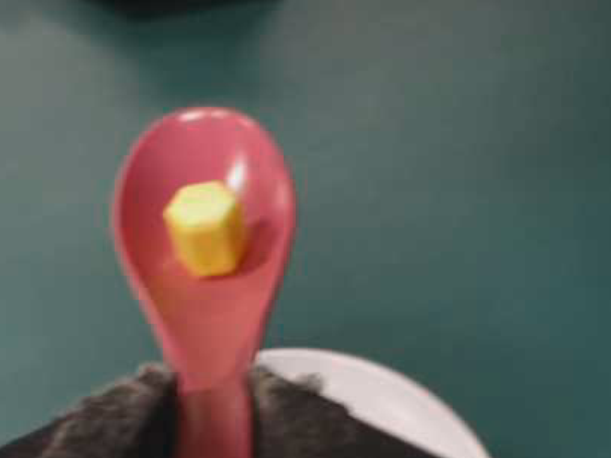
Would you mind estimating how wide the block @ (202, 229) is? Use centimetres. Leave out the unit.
1.4
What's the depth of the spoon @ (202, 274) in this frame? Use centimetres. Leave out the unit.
19.7
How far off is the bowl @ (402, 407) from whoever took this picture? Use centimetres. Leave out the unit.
35.9
